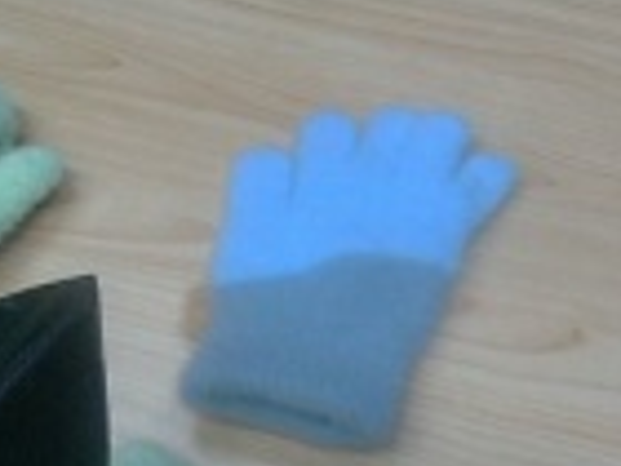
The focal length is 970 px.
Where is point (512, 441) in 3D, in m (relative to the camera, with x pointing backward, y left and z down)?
(-0.256, -0.055, 0.057)

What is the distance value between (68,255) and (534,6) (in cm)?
20.4

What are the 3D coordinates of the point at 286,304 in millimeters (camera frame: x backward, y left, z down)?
(-273, 6, 20)

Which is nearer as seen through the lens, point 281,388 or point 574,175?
point 281,388

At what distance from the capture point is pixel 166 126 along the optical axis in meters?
0.341

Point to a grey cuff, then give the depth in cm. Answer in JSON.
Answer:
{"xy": [348, 277], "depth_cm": 27.9}

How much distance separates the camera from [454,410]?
26.3cm

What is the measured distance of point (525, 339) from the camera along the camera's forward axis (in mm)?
277

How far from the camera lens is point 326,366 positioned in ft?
0.832

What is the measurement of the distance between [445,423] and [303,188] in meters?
0.091

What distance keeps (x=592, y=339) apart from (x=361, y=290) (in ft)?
0.227

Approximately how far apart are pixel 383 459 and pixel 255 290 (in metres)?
0.062

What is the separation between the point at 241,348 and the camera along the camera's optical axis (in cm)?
25.9

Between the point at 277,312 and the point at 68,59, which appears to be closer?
the point at 277,312

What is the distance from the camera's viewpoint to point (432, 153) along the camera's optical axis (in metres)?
0.311

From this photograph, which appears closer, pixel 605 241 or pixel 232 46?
pixel 605 241

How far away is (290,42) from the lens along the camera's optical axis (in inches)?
14.53

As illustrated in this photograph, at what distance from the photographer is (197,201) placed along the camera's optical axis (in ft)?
1.042
